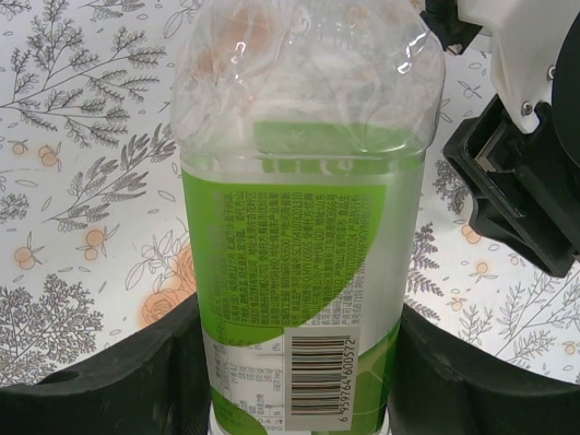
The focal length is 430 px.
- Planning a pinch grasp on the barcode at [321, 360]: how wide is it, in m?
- ~0.016 metres
